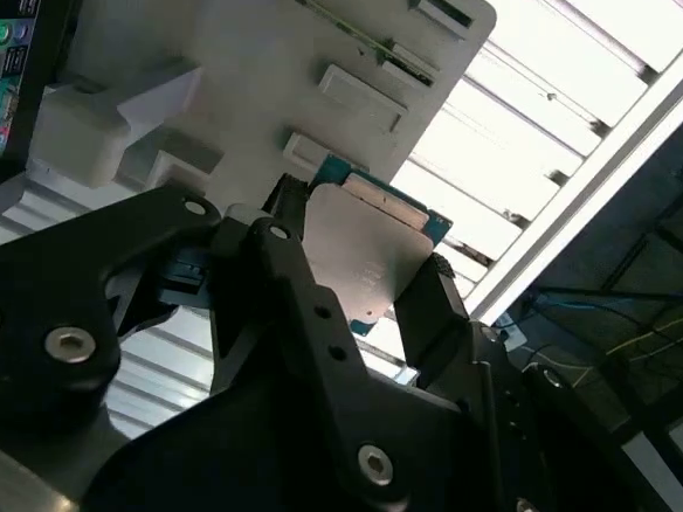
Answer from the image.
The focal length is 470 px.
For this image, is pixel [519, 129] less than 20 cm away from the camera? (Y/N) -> N
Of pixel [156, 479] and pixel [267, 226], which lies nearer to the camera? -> pixel [156, 479]
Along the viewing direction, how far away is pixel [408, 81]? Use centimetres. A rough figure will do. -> 27
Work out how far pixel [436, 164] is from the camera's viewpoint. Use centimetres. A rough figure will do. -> 32
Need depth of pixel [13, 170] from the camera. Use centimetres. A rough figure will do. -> 30
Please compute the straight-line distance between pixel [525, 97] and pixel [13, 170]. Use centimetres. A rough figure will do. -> 34
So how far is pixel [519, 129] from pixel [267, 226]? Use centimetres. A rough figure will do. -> 26
